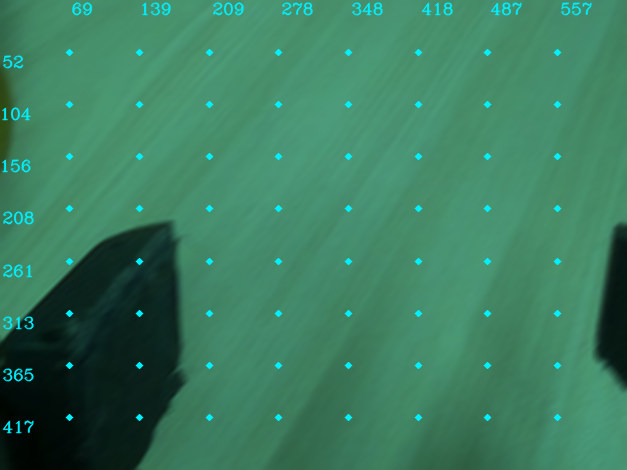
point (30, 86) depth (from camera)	201 mm
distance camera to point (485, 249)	157 mm
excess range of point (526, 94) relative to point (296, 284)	29 mm
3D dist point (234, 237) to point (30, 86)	91 mm
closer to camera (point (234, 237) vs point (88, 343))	point (88, 343)
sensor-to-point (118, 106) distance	193 mm
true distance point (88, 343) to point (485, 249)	110 mm
